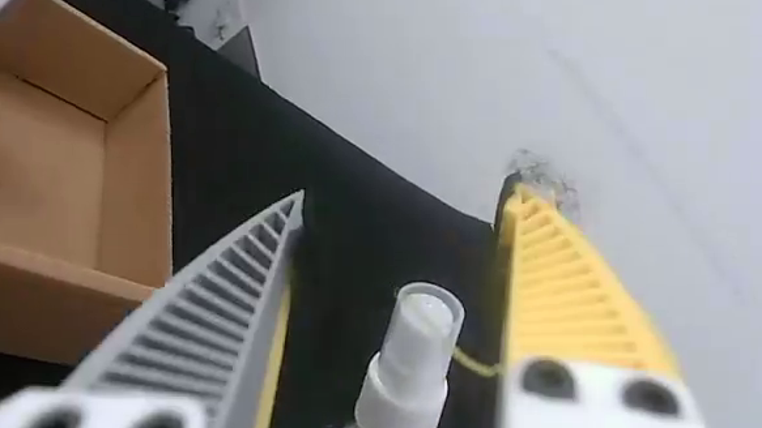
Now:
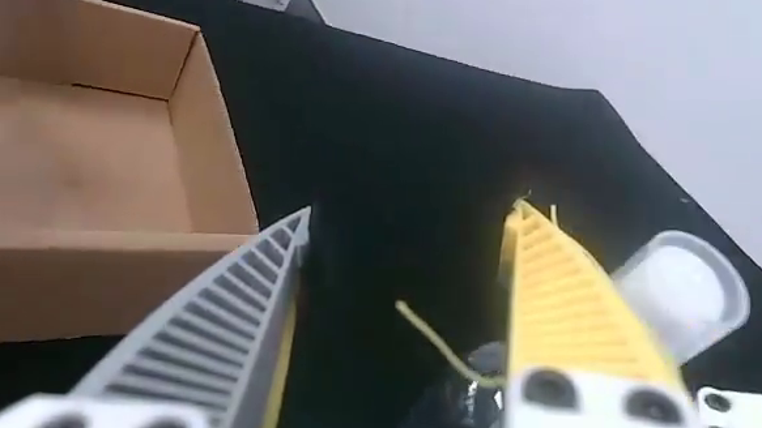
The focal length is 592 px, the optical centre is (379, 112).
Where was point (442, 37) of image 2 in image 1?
[366, 123]
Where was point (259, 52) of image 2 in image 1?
[201, 95]
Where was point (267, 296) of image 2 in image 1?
on the gripper
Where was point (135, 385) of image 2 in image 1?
on the gripper
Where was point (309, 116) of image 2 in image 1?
[230, 172]
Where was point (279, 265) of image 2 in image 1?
on the gripper
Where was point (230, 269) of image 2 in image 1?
on the gripper
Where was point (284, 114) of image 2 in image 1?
[208, 163]
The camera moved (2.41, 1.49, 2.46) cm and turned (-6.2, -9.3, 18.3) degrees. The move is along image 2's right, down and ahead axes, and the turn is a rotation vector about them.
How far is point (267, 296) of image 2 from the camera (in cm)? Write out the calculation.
Same point in image 1: it moves with the camera, so can't triangulate
Depth by eye ≈ 9.7 cm
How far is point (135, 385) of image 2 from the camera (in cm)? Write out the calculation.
Same point in image 1: it moves with the camera, so can't triangulate
Depth by eye ≈ 7.7 cm
